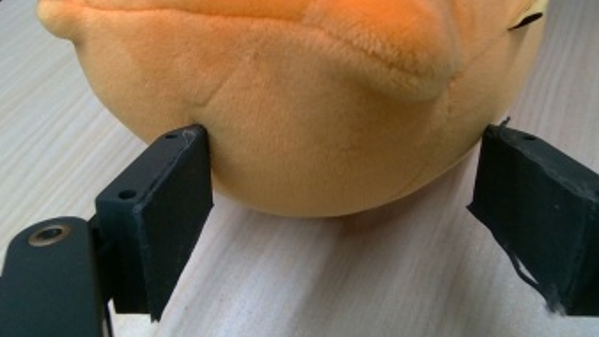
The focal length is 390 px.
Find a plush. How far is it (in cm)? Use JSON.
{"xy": [326, 36], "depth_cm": 7.4}
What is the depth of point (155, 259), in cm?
6.7
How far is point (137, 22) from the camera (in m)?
0.091
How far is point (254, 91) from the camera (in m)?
0.101
